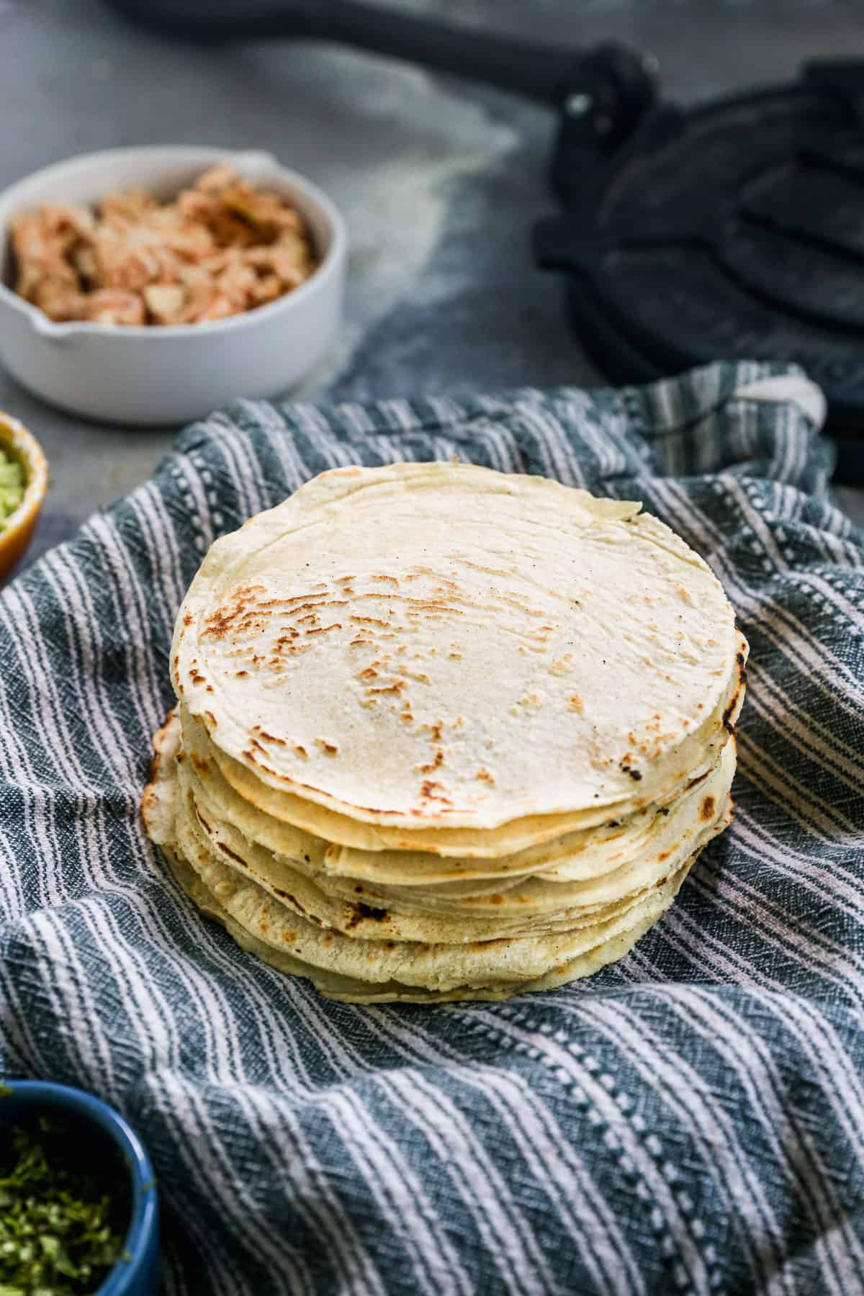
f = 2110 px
1. Is the top corn tortilla located more distant from the camera compared to the shredded chicken? (yes/no)
No
2. For this image, determine the depth of pixel x=242, y=460. Answer in inches. No need to be exact.
Around 25 inches
3. Find the distance between the top corn tortilla at x=455, y=647 and the shredded chicken at x=163, y=254. Answer in inches. No need to be exact.
Around 12 inches
4. Distance, pixel x=242, y=460 to pixel x=285, y=870 (inches)? No need to be exact.
Around 6 inches
5. What's the 3D distance pixel x=390, y=1048 to pixel x=830, y=1009 (inches)? No need to be exact.
Around 4 inches
6. Say the depth of pixel x=830, y=1009. Answer in inches. No need to be exact.
Around 20 inches
7. Where along the depth axis is pixel x=390, y=1048, counting from the camera (inches)? No need to be exact.
Around 21 inches
8. Can you tell how far pixel x=285, y=870 is from the camera (inches)? No need to be exact.
Around 21 inches
